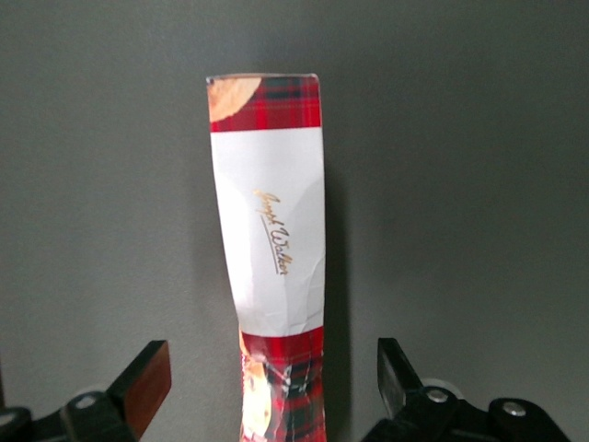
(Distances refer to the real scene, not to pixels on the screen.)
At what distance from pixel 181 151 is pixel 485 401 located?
24.3 centimetres

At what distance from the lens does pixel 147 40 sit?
198 millimetres

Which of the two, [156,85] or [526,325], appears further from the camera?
[526,325]

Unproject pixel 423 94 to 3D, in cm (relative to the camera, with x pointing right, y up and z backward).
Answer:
(7.4, 7.7, -20.7)

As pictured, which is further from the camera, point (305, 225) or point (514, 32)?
point (514, 32)

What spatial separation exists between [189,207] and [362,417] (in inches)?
6.63

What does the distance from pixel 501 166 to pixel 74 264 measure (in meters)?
0.260

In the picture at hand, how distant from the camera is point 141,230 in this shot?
0.208m

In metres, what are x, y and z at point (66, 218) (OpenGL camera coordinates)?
(-0.134, 0.004, -0.206)

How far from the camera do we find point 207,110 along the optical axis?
0.203 m

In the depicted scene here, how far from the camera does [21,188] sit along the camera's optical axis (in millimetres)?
203

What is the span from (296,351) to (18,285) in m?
0.183

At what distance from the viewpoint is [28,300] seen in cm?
20.9

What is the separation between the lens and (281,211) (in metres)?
0.125

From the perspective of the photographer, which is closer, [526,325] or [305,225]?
[305,225]

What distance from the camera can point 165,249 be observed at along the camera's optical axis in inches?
8.24

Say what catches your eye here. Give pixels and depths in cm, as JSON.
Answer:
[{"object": "box", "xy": [280, 378], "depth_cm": 12.5}]

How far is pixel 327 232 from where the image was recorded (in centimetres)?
21.3
